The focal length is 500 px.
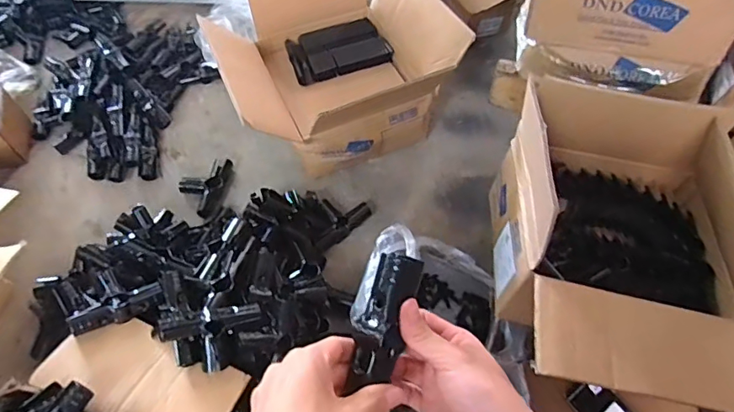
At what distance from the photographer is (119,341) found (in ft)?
2.32

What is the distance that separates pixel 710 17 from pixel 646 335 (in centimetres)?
50.4

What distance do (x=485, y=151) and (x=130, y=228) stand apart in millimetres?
735

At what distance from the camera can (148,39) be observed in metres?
1.24

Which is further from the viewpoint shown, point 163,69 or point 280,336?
point 163,69

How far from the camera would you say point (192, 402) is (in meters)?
0.67

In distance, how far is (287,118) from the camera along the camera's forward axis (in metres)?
0.93

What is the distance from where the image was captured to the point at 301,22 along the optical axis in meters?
1.14

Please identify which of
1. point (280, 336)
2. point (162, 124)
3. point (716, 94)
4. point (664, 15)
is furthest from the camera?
point (162, 124)

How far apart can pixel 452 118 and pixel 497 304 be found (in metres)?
0.53

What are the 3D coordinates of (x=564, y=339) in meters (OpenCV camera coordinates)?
(0.247, 0.167, 0.625)

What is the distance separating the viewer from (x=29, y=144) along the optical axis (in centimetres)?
107.1

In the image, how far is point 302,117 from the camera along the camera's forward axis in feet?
3.34

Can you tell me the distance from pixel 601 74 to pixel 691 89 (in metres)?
0.15

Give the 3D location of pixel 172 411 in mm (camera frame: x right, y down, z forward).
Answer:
(-253, 269, 653)

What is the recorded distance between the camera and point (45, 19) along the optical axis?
1.28m

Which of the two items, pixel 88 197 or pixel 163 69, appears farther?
pixel 163 69

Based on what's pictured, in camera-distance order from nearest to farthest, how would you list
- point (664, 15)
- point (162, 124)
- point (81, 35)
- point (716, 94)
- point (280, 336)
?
point (280, 336)
point (664, 15)
point (716, 94)
point (162, 124)
point (81, 35)

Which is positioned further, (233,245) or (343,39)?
(343,39)

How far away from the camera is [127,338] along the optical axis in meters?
0.71

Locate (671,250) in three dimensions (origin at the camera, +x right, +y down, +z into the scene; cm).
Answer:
(48.2, 7.0, 79.2)

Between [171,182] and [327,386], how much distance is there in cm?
78.8

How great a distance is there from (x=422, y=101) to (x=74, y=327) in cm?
71.7
